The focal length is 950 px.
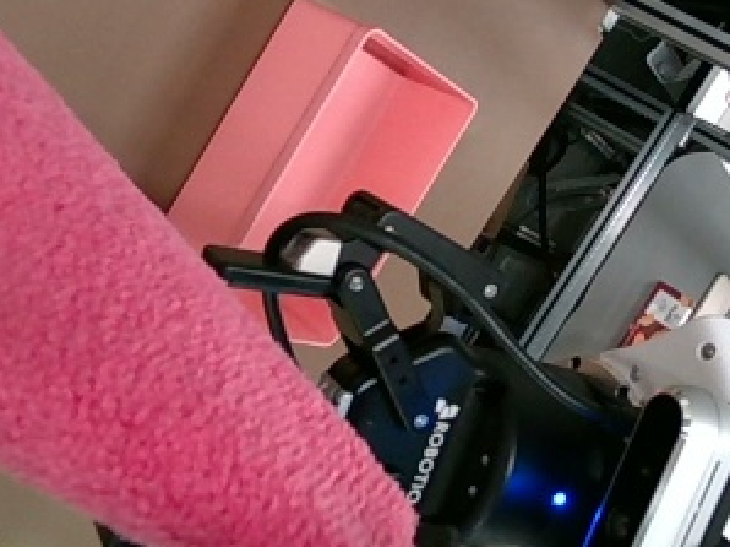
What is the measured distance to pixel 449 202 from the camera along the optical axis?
1337 millimetres

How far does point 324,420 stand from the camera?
14.7 cm

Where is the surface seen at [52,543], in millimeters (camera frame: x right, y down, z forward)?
(-338, 293, 1094)

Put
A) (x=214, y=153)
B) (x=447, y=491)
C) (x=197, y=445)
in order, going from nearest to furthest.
(x=197, y=445), (x=447, y=491), (x=214, y=153)

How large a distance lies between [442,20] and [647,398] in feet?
2.743

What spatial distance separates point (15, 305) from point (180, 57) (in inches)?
28.69

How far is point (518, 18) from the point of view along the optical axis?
120.1 cm

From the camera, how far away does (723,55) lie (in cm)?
128.8

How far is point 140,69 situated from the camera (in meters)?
0.809

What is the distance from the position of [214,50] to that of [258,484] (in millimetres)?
764

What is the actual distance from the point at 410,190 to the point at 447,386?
77.4 cm

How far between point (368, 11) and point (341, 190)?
21.9 cm

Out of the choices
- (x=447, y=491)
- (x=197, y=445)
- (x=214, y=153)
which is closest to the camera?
(x=197, y=445)

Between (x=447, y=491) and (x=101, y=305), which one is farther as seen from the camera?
(x=447, y=491)

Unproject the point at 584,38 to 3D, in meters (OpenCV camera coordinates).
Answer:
(0.323, -0.346, 1.357)

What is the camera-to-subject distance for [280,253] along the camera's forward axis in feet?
1.002

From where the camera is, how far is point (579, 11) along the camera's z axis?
1.302 metres

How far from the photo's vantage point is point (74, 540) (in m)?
1.123

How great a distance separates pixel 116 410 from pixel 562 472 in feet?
0.641

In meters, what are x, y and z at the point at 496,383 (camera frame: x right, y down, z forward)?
(0.042, 0.035, 0.303)

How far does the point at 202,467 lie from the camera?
0.137 metres

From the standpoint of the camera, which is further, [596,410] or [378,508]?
[596,410]

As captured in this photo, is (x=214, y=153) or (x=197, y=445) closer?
(x=197, y=445)
